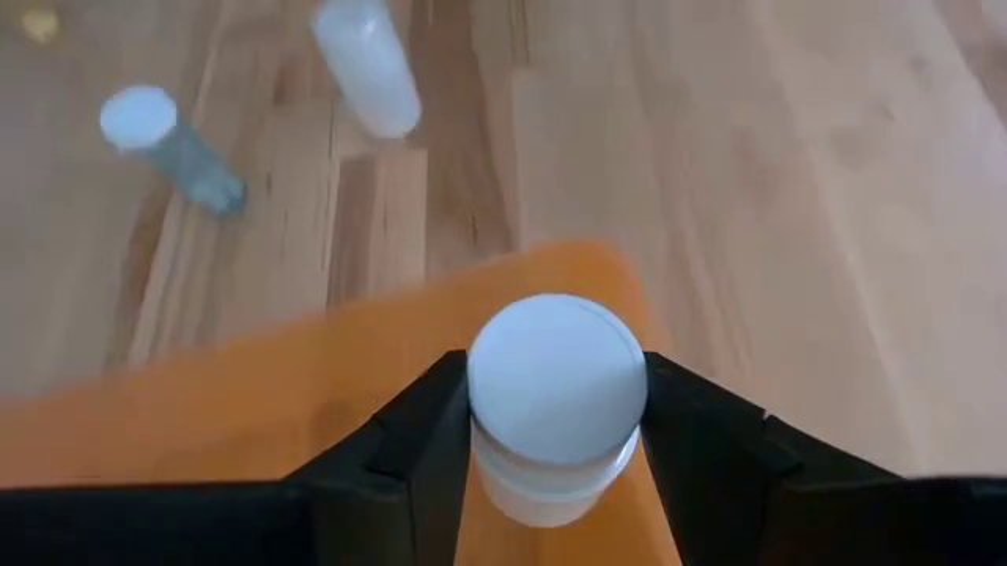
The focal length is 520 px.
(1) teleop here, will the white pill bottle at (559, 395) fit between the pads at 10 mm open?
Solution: No
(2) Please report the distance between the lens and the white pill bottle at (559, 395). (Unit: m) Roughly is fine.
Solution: About 0.09 m
